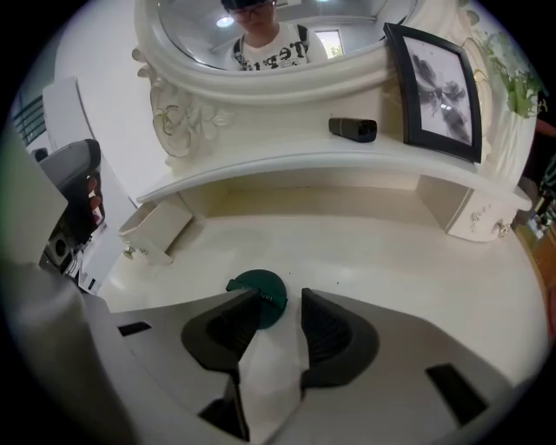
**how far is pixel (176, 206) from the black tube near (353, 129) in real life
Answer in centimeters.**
26.1cm.

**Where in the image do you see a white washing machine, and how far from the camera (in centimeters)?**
The camera can't see the white washing machine from here.

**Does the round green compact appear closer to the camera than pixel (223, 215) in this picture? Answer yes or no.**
Yes.

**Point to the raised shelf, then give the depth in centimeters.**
(286, 160), 10.0cm

